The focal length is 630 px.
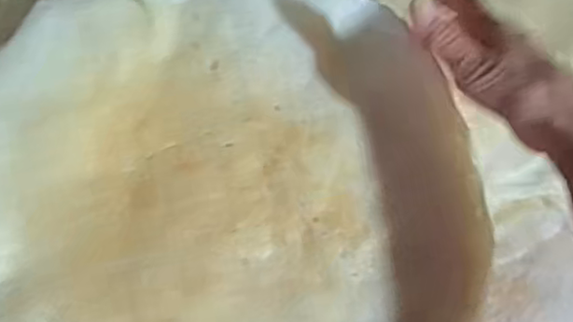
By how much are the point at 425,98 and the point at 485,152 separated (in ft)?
0.249

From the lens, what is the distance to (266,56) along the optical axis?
0.456 metres

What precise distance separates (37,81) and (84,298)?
148mm

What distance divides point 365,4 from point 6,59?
0.248m

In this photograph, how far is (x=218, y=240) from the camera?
0.424m

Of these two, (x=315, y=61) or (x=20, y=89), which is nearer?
(x=20, y=89)

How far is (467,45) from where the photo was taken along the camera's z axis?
0.379 meters

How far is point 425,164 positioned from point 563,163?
0.306 ft

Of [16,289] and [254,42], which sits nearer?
[16,289]

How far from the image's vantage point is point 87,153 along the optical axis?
0.418 metres

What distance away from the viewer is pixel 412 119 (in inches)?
18.02

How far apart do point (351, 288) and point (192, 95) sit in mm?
171

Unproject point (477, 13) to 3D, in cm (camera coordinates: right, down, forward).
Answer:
(11.4, -8.8, 42.7)

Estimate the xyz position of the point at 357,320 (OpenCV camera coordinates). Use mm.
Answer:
(46, 108, 421)

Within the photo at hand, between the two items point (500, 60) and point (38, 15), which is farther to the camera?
point (38, 15)

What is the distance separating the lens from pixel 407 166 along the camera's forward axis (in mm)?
450

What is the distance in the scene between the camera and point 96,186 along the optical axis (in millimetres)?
417

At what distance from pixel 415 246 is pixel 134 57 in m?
0.230

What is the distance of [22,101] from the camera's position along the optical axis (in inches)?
16.13

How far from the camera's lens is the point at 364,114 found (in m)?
0.457

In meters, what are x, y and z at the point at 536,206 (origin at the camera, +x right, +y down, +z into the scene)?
(0.180, 0.037, 0.493)
